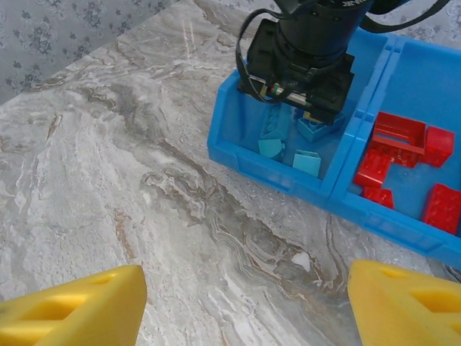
Query: How far is the blue bin near (431, 85) from the end of the gripper fingers?
Result: Approximately 41.0 centimetres.
